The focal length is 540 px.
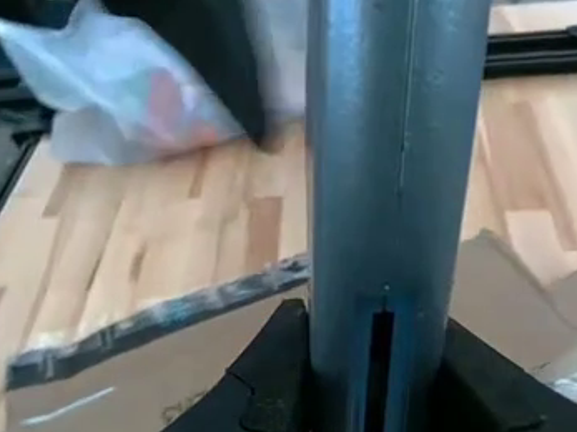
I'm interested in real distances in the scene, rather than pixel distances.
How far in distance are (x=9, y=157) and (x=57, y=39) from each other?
173 millimetres

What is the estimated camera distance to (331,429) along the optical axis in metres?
0.08

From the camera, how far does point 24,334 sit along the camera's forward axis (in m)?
0.49

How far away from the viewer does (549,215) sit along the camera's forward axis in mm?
509

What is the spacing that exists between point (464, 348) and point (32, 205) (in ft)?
2.00

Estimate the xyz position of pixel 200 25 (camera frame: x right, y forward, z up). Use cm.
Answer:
(-1.9, 12.0, 4.2)

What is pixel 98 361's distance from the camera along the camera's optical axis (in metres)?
0.46

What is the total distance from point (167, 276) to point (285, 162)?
18.6 centimetres

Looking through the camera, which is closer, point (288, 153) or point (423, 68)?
point (423, 68)

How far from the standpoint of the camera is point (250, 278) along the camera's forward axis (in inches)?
19.59

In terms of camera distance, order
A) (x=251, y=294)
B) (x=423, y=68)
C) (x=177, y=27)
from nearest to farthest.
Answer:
(x=423, y=68), (x=177, y=27), (x=251, y=294)

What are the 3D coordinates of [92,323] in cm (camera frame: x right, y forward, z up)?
(-17.5, 48.6, -9.6)

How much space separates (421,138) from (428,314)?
0.077ft

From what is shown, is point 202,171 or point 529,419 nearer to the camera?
point 529,419

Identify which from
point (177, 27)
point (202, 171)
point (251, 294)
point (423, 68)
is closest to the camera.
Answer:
point (423, 68)

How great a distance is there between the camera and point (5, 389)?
0.45 meters

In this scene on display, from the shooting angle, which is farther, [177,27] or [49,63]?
[49,63]

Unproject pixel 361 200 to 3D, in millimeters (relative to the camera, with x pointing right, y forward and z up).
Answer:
(9, 64, 2)

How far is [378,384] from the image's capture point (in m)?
0.07

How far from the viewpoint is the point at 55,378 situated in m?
0.45

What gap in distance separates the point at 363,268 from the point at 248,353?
0.96 inches

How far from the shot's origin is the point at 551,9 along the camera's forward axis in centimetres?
75.7

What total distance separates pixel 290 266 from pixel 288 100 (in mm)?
246
